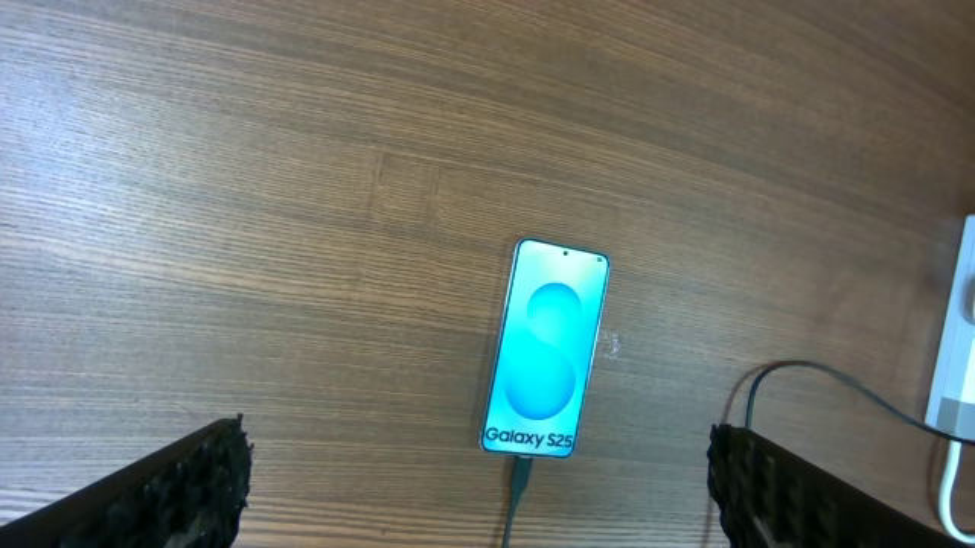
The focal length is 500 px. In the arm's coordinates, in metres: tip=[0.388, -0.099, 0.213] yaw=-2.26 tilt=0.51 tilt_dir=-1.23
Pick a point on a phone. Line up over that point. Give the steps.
Phone: pixel (559, 274)
Going straight down, the gripper lands at: (386, 319)
Error right in the picture ≈ 0.117 m
Error up in the picture ≈ 0.030 m
Picture right, in the arm's axes = (cos(yaw), sin(yaw)) = (cos(-2.26), sin(-2.26)) = (-0.636, -0.772)
Picture up, in the arm's axes = (-sin(yaw), cos(yaw)) = (0.772, -0.636)
Move = error right × picture right + error up × picture up = 0.117 × (-0.636, -0.772) + 0.030 × (0.772, -0.636) = (-0.051, -0.109) m
New position = tip + move = (0.388, -0.099) + (-0.051, -0.109) = (0.337, -0.208) m
Distance to move = √((-0.051)² + (-0.109)²) = 0.120 m
Lined up before the move (within 0.02 m)? 0.120 ≥ 0.02, so no
